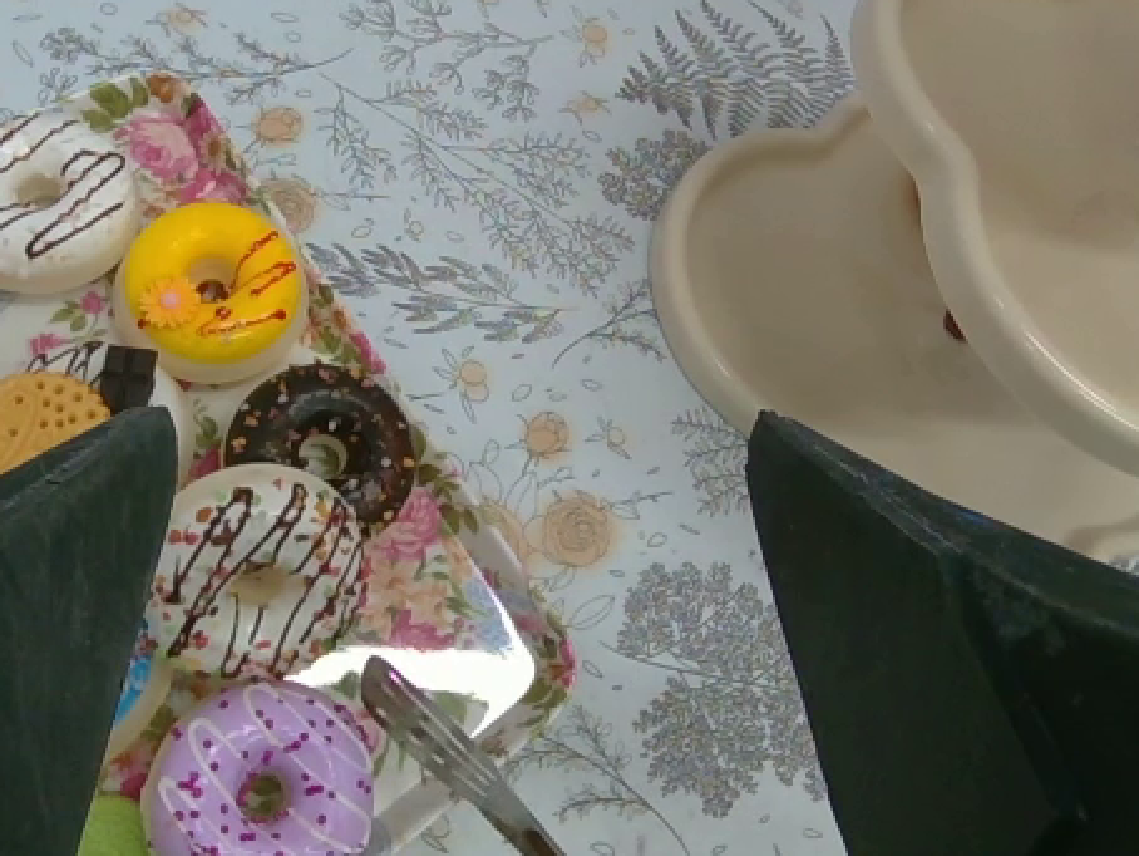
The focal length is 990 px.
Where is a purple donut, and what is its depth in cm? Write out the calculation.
Position in the image: (259, 791)
Edge pixels: (144, 795), (372, 795)
Span in pixels = 372 − 144 = 228 px
True span ≈ 6.7 cm
Distance from the camera = focal length × true span ÷ span in pixels = 990 × 6.7 ÷ 228 = 29.1 cm
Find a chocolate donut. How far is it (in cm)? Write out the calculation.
Position in the image: (332, 402)
Edge pixels: (249, 396), (415, 474)
Span in pixels = √((415 − 249)² + (474 − 396)²) = 183 px
True span ≈ 6.3 cm
Distance from the camera = focal length × true span ÷ span in pixels = 990 × 6.3 ÷ 183 = 34.1 cm
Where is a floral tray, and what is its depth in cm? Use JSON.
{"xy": [455, 616], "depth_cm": 35.4}
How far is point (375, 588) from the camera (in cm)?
35.1
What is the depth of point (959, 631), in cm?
8.7
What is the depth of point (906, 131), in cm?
31.7
